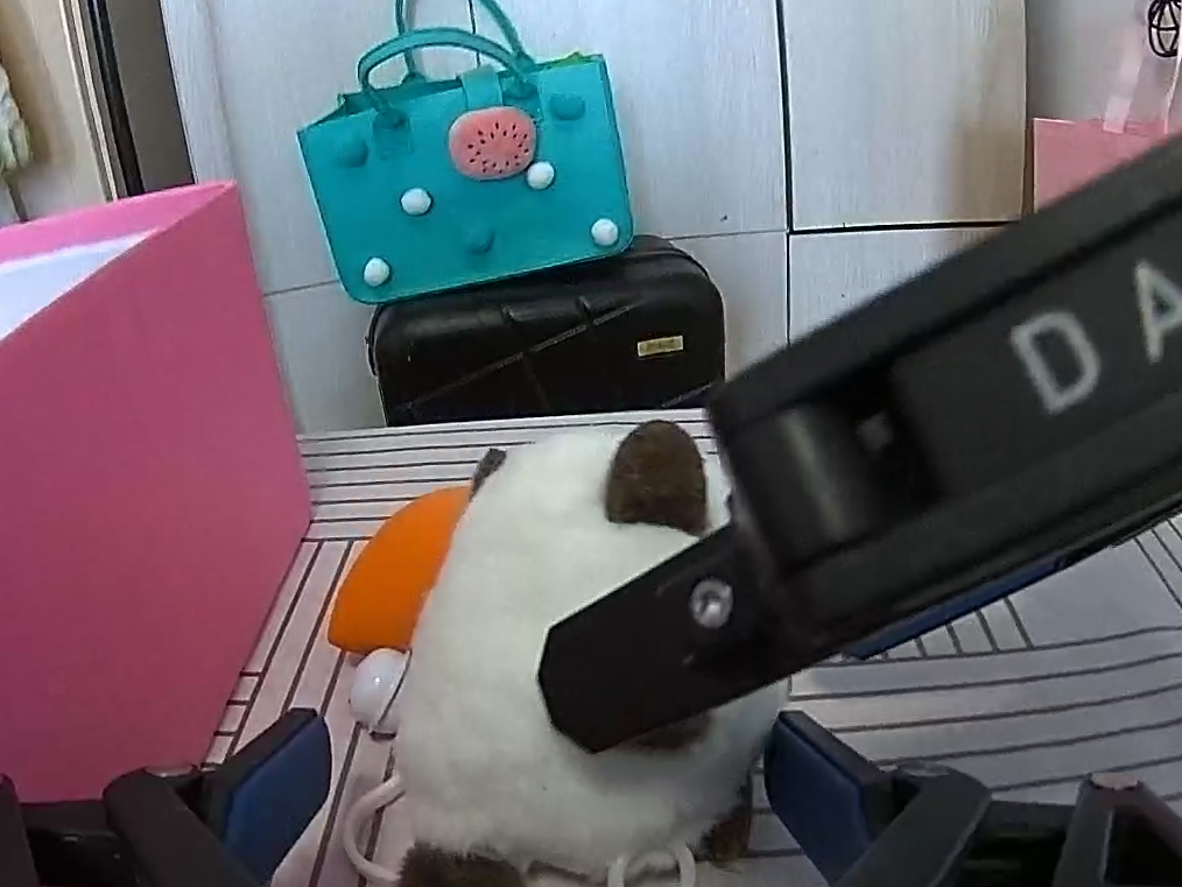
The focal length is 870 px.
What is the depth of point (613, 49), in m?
0.881
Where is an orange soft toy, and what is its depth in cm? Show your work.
Pixel: (388, 584)
Edge pixels: (360, 654), (423, 495)
Span in the image = sqrt((423 - 360)**2 + (654 - 495)**2) = 171 px
Real span ~ 4.1 cm
Distance from the camera = focal length * real span / span in the image = 870 * 4.1 / 171 = 20.9 cm
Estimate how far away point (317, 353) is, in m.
1.055
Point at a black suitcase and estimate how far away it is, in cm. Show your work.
Pixel: (627, 331)
Edge pixels: (369, 340), (723, 317)
Span in the image = sqrt((723 - 369)**2 + (340 - 317)**2) = 355 px
Real span ~ 35.3 cm
Distance from the camera = focal length * real span / span in the image = 870 * 35.3 / 355 = 86.5 cm
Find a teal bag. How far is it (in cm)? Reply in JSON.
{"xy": [491, 174], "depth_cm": 76.8}
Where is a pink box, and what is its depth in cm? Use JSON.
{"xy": [12, 479], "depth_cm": 12.6}
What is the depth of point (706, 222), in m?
0.999
